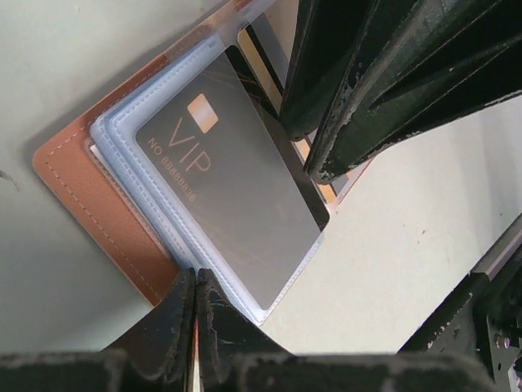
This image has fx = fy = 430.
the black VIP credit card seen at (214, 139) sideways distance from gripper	0.6 centimeters to the right
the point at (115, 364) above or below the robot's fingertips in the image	below
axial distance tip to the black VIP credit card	3.5 centimeters
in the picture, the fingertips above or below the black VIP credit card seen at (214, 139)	below
